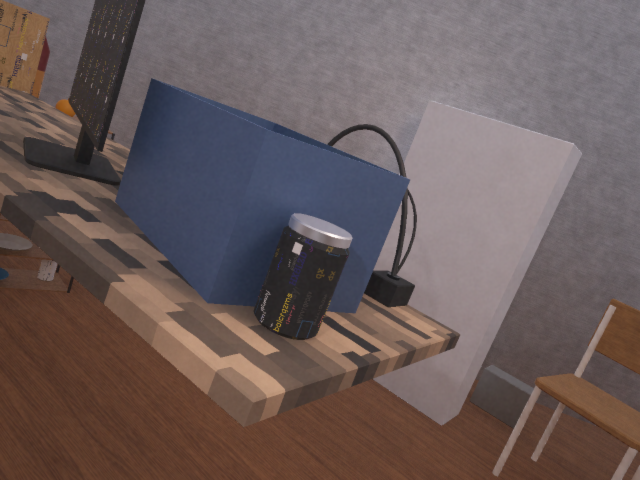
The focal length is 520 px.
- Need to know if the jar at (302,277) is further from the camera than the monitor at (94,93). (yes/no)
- no
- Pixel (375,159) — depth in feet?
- 10.0 feet
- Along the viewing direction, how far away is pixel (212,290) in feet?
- 2.1 feet
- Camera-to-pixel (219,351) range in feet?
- 1.7 feet
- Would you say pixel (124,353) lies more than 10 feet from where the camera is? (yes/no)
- no
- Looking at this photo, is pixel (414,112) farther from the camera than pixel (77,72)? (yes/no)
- yes
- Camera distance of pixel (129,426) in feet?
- 5.5 feet
